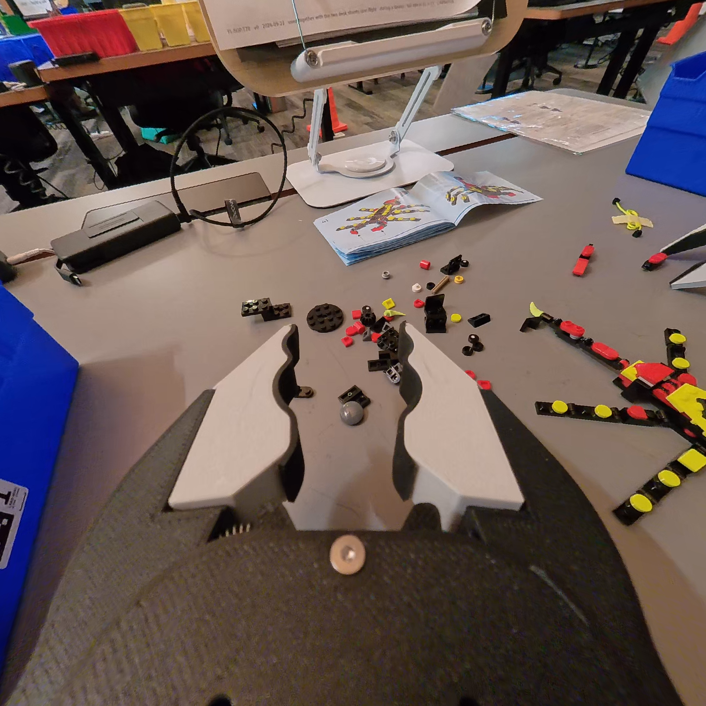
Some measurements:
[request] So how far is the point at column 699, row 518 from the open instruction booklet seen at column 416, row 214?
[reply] 31.9 centimeters
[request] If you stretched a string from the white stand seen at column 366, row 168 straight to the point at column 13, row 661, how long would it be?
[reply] 52.9 centimeters
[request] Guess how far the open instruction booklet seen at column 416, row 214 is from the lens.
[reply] 33.3 centimeters
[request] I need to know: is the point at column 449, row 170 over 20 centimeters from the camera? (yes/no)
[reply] yes
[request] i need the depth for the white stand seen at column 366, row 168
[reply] 42.5 centimeters
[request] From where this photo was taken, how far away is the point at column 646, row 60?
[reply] 320.7 centimeters
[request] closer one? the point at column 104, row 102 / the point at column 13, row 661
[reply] the point at column 13, row 661
